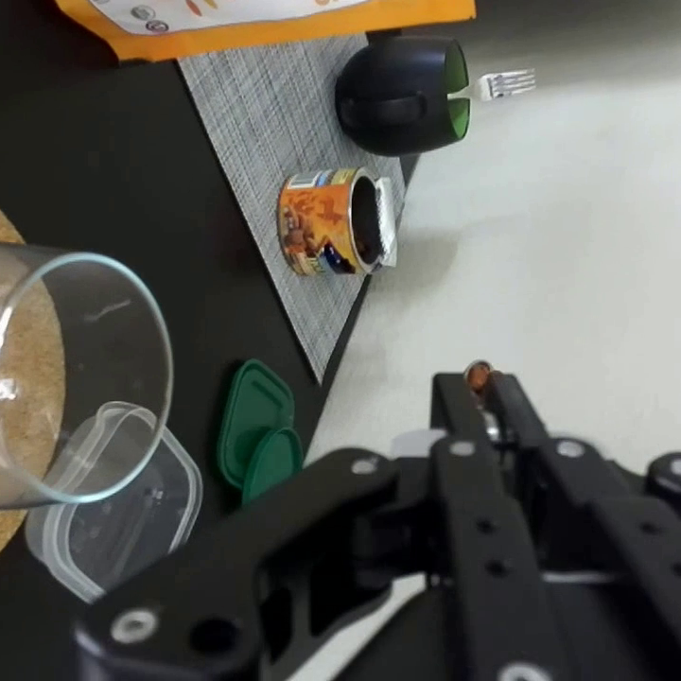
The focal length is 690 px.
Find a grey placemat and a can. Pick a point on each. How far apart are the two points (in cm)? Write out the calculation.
Grey placemat: at (259, 86), depth ≈ 51.1 cm
Can: at (330, 242), depth ≈ 52.4 cm
Gap in the image plane ≈ 12.5 cm
Depth gap = 52.4 − 51.1 = 1.3 cm
Straight-line distance = √(gap in the image plane² + depth gap²) = √(12.5² + 1.3²) = 12.6 cm
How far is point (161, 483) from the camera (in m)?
0.376
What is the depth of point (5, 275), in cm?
17.9
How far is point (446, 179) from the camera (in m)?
0.839
